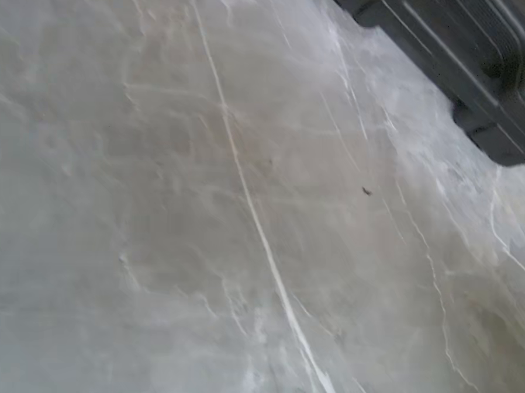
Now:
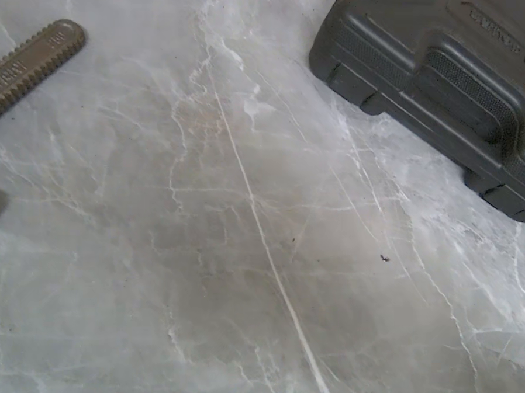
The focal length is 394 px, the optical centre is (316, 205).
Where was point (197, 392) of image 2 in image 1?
[154, 324]
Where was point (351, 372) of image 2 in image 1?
[324, 308]
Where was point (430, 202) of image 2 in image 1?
[417, 135]
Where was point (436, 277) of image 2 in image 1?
[416, 215]
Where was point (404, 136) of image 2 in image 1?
[397, 58]
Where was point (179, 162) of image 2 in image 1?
[136, 51]
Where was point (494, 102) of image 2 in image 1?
[501, 30]
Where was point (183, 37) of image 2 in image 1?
out of view
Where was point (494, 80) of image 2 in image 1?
[505, 4]
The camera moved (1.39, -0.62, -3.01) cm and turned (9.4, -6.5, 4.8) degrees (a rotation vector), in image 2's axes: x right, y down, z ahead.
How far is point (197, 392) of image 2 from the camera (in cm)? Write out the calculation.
In image 1: (154, 324)
Lens distortion: small, but non-square pixels can throw off triangulation
Estimated depth: about 20.4 cm
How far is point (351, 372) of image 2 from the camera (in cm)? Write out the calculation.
In image 1: (324, 308)
Lens distortion: small, but non-square pixels can throw off triangulation
Estimated depth: about 24.1 cm
